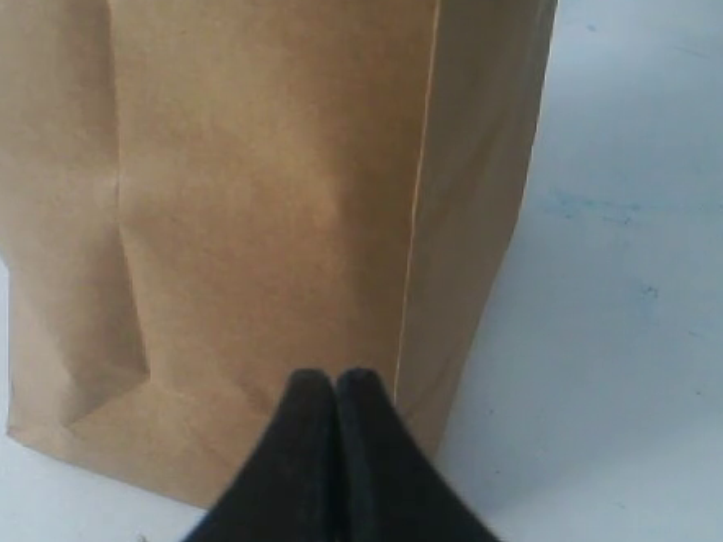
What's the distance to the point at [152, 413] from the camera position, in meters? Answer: 0.252 meters
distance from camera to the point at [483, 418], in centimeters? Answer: 32.1 centimeters
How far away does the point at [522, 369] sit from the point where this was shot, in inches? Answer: 13.5 inches
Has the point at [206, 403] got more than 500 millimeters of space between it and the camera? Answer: no
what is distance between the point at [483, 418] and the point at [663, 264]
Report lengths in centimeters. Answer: 13.9 centimeters
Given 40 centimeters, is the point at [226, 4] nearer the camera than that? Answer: yes
